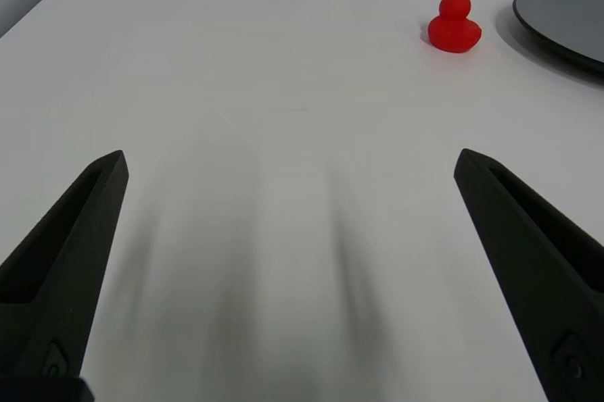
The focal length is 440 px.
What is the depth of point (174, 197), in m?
0.254
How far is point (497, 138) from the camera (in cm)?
29.9
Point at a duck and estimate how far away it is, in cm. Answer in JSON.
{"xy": [454, 23], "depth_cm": 38.2}
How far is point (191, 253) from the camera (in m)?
0.224
